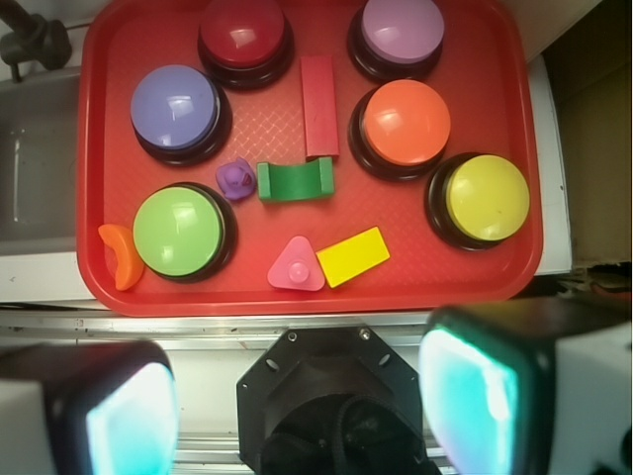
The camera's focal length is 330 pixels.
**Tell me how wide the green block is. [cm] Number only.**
3.1

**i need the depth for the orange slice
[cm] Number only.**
27.1

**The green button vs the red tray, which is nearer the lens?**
green button

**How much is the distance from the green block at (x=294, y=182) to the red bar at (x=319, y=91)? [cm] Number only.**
8.3

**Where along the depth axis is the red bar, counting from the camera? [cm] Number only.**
28.2

